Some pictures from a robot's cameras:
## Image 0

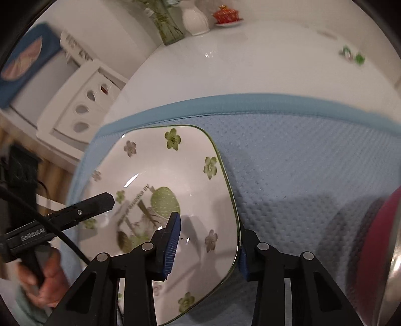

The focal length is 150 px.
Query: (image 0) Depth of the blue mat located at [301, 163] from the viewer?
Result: 116 mm.
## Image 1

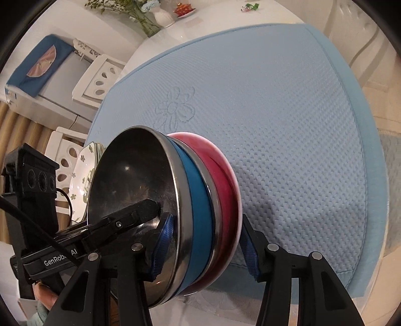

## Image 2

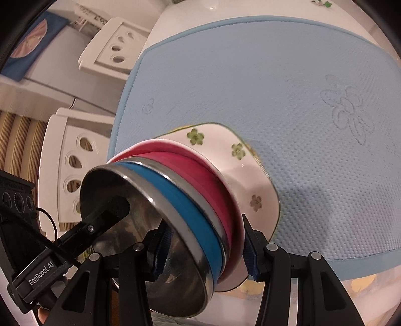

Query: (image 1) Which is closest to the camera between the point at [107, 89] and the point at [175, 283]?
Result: The point at [175, 283].
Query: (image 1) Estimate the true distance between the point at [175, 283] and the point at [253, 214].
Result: 99 mm.
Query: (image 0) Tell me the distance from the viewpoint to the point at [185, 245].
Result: 126 mm.
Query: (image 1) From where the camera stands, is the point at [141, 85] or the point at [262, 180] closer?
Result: The point at [262, 180].
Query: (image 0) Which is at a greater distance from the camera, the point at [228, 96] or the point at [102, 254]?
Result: The point at [228, 96].
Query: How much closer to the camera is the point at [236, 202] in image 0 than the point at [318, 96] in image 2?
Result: 20 mm.
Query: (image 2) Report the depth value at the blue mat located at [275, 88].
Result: 173 mm.
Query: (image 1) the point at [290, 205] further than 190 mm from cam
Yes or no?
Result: No.
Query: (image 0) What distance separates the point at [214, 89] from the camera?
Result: 204 mm.
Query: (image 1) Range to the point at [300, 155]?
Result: 131 mm.
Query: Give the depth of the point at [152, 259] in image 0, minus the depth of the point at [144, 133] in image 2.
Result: -192 mm.
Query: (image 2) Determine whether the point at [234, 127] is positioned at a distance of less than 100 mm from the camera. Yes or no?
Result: No.
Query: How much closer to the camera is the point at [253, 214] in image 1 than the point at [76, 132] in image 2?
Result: 178 mm.
